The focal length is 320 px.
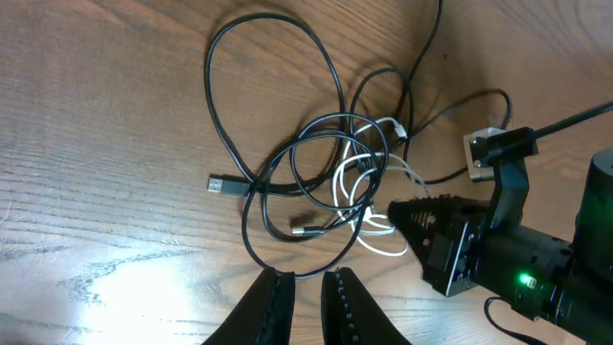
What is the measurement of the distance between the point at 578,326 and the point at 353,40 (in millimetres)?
307

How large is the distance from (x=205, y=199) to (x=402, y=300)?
330mm

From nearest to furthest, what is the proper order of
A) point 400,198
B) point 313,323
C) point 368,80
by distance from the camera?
point 368,80, point 313,323, point 400,198

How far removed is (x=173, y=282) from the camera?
305 millimetres

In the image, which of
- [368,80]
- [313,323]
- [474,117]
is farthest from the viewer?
[474,117]

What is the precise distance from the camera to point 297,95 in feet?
1.080

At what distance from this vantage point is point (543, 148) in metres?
0.576

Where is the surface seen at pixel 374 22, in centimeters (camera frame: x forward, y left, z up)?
(35.7, -7.6, 16.8)

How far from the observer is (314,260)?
379 mm

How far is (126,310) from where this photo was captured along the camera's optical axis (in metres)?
0.289

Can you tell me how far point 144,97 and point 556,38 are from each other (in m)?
0.637

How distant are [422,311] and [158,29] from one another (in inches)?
19.92

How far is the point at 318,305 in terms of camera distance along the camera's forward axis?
1.293 ft

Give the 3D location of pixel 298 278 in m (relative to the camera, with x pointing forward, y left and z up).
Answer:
(0.370, 0.009, -0.121)

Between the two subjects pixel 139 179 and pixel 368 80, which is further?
pixel 368 80

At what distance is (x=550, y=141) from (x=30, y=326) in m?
0.766

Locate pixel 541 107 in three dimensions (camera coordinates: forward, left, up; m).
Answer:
(0.549, -0.406, 0.112)

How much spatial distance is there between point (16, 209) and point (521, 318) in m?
0.834

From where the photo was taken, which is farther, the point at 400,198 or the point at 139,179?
the point at 400,198

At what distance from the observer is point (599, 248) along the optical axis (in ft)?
0.572

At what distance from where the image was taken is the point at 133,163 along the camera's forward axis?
270 mm

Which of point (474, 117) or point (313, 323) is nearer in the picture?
point (313, 323)

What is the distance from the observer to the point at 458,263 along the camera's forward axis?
236mm
